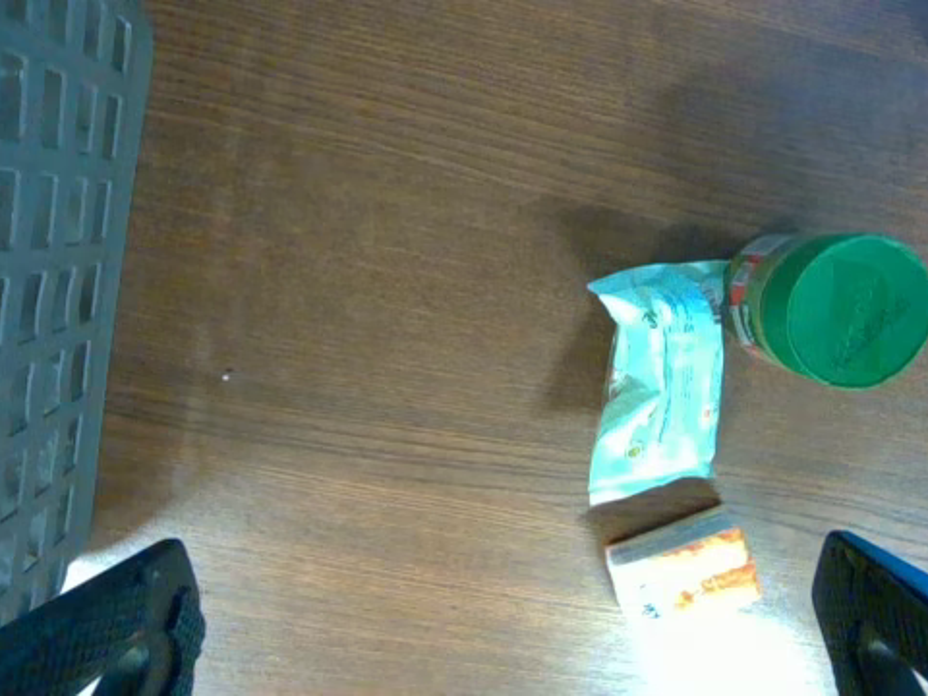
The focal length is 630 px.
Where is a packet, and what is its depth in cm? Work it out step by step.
Pixel: (660, 298)
Endpoints: (657, 266), (659, 486)
Size in pixels = sqrt((659 - 657)^2 + (486 - 266)^2) = 220 px
Physical size ≈ 11.3 cm
Distance from the camera = focal length * physical size / size in pixels = 630 * 11.3 / 220 = 32.4 cm
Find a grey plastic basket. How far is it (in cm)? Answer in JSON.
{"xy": [16, 70], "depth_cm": 21.3}
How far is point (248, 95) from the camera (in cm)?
31.8
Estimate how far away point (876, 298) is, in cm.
26.5
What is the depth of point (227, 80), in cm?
31.6
